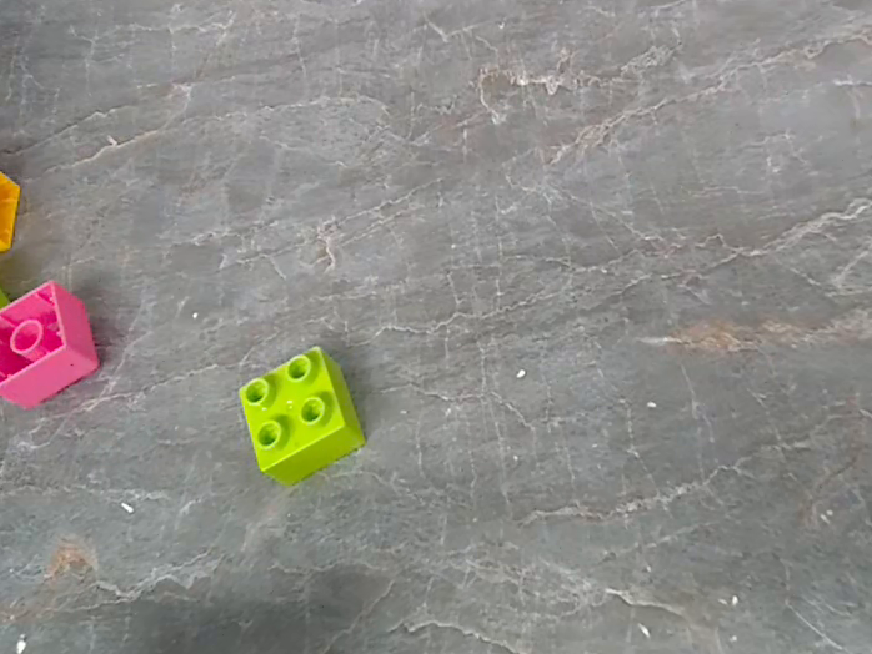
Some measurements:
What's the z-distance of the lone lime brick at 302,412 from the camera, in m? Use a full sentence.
The range from the camera to the lone lime brick at 302,412 is 0.28 metres.

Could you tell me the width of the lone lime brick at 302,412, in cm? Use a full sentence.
Side to side, the width of the lone lime brick at 302,412 is about 4 centimetres.

